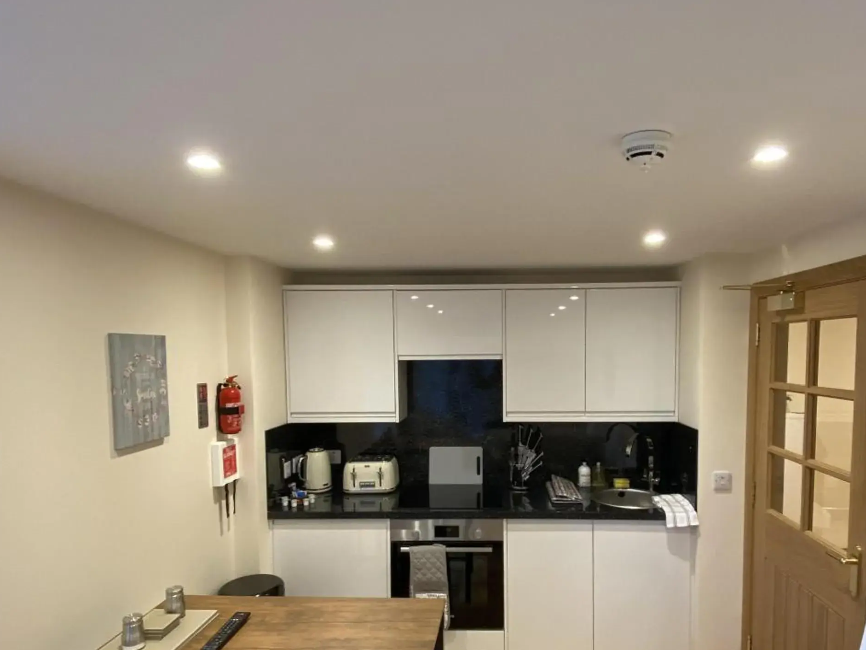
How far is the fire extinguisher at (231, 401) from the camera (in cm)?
279.9
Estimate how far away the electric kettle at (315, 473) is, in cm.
347.3
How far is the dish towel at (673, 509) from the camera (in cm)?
308.2
